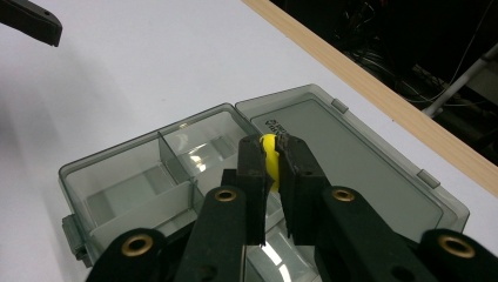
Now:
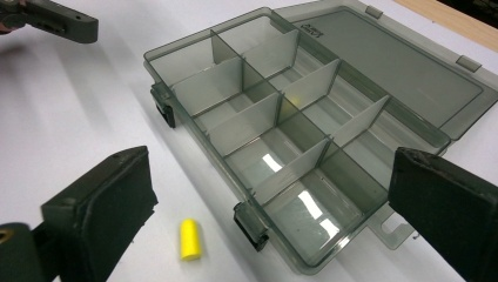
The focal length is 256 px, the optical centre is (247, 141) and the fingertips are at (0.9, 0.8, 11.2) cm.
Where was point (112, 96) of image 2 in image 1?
[10, 207]
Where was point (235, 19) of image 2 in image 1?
[190, 118]
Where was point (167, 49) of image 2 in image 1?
[94, 159]
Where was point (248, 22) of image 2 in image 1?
[206, 118]
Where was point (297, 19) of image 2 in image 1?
[260, 112]
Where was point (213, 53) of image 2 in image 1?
[159, 152]
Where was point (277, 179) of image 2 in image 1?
out of view
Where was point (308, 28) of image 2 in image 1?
[270, 123]
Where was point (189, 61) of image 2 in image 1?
[130, 161]
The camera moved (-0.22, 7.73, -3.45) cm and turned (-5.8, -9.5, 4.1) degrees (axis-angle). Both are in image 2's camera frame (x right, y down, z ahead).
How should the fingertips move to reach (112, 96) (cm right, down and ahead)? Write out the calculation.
Same point in image 1: (10, 207)
Lens distortion: small
Without the rotation = (10, 207) rotated by (5.8, 9.5, -4.1) degrees = (86, 187)
Shift in y = 187 - 96 = 91 px
Pixels from centre = 187 - 141 = 46 px
Depth = (focal length * move down - pixels from centre * move ahead) / shift = (256 * 7.73 - 46 * (-3.45)) / 91 = (1978.88 - (-158.7)) / 91 = 2137.58 / 91 = 23.5 cm
Right of the camera ≈ -12.6 cm
Down from the camera ≈ -4.1 cm
Offset = (right, down, depth) - fingertips = (-12.6, -4.1, 23.5) - (0.9, 0.8, 11.2) = (-13.5, -4.9, 12.3) cm
If I closed now, would that point be between the fingertips? no
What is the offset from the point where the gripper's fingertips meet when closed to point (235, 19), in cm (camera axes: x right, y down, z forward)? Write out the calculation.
Same point in image 1: (190, 118)
Lens distortion: small
Without the rotation = (190, 118) rotated by (5.8, 9.5, -4.1) degrees = (230, 95)
Shift in y = 95 - 19 = 76 px
Pixels from centre = 95 - 141 = -46 px
Depth = (focal length * move down - pixels from centre * move ahead) / shift = (256 * 7.73 - (-46) * (-3.45)) / 76 = (1978.88 - 158.7) / 76 = 1820.18 / 76 = 23.9 cm
Right of the camera = (x - centre x) * depth / focal length = (235 - 247) * 23.9 / 256 = -1.1 cm
Down from the camera = (y - centre y) * depth / focal length = (19 - 141) * 23.9 / 256 = -11.4 cm
Offset = (right, down, depth) - fingertips = (-1.1, -11.4, 23.9) - (0.9, 0.8, 11.2) = (-2.0, -12.2, 12.7) cm
If I closed now, would that point be between the fingertips? no
